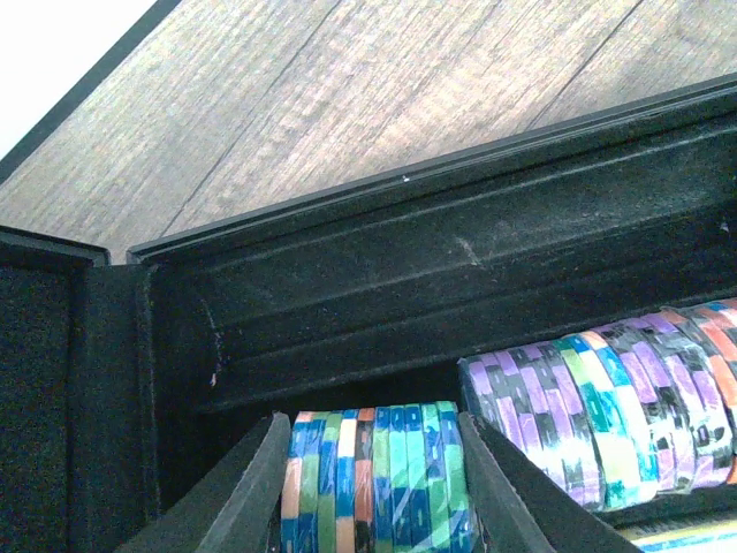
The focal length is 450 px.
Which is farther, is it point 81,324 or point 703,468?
point 81,324

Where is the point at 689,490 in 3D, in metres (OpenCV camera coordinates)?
(0.066, 0.044, 0.094)

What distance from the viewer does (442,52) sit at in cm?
17.4

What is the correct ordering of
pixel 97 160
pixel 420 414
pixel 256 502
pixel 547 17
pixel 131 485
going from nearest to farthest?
1. pixel 256 502
2. pixel 420 414
3. pixel 131 485
4. pixel 547 17
5. pixel 97 160

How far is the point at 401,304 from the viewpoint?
0.146m

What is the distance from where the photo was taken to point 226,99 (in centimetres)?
19.0

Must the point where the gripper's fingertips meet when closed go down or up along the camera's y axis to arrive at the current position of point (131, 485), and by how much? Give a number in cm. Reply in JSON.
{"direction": "down", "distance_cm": 1.9}

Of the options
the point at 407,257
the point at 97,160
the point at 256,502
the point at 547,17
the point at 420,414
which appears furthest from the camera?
the point at 97,160

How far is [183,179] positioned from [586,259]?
0.507ft

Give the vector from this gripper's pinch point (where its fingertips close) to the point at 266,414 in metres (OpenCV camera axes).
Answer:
(-0.032, 0.005, 0.038)

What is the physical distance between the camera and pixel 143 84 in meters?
0.202

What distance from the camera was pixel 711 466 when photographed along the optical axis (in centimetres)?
8.9

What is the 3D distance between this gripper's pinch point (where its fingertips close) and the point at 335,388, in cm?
3.9

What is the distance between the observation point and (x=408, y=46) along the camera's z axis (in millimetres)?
178

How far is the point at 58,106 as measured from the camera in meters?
0.211

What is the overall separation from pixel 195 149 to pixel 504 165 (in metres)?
0.128

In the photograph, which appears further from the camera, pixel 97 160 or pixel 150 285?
pixel 97 160

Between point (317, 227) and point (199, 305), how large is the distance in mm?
48

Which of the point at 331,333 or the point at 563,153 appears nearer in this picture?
the point at 563,153

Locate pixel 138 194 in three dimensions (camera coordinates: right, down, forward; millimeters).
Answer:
(-98, -36, 187)

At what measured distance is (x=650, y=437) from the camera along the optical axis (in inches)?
3.52

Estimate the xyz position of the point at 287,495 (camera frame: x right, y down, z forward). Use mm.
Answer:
(-16, 40, 83)

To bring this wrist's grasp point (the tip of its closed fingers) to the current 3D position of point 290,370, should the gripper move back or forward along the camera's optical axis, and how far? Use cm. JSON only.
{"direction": "forward", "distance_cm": 4.3}

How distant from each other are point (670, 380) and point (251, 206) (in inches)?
5.69

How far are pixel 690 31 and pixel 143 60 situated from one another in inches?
8.78

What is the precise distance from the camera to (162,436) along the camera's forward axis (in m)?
0.119
